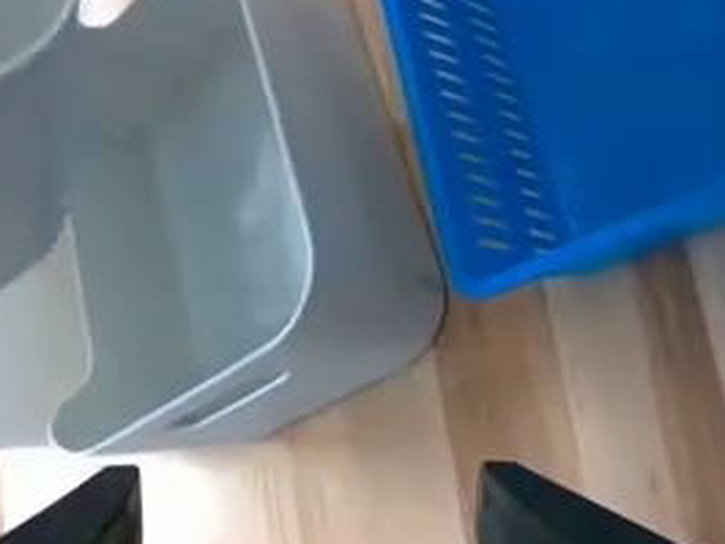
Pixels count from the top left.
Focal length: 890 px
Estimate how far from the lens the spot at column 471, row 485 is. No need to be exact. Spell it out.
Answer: Twelve inches.
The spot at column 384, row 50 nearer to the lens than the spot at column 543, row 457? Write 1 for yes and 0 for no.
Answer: 0
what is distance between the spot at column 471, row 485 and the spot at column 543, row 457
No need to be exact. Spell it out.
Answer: One inch.
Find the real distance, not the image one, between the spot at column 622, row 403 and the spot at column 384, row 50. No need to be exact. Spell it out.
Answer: Six inches.
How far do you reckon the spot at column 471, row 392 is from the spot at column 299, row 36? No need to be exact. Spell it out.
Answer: Five inches.
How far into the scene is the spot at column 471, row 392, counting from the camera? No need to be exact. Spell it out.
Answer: Twelve inches.
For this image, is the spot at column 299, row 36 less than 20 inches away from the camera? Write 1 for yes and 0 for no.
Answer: 1
